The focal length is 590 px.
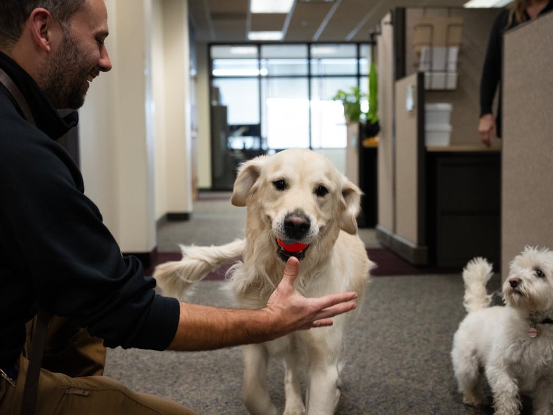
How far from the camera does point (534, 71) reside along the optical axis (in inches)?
104

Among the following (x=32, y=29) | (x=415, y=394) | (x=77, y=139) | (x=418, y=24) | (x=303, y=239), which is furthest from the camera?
(x=418, y=24)

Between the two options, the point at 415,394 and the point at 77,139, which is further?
the point at 77,139

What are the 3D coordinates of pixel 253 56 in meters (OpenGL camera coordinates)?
(-0.53, 3.52, -13.72)

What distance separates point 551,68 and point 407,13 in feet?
8.40

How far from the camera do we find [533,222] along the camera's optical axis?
2656 mm

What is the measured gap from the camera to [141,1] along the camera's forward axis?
14.1 ft

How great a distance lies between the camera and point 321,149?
14.0 meters

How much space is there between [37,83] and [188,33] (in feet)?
27.8

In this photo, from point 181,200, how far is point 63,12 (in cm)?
707

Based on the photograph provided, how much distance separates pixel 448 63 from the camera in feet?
15.5

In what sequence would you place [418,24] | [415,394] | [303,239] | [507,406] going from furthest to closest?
[418,24]
[415,394]
[507,406]
[303,239]

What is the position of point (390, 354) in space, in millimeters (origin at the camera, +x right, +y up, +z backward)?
(514, -661, -2655)

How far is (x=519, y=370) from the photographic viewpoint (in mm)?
1869

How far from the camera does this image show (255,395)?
5.21 ft

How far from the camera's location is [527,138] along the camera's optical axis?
8.94 ft

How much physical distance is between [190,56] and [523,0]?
7193 mm

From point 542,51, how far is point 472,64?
2423 mm

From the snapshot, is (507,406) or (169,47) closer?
(507,406)

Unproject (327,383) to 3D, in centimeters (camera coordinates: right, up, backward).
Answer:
(13, -47, -157)

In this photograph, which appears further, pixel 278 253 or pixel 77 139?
pixel 77 139

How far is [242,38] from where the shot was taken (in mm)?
13265

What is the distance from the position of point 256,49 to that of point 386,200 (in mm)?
9157
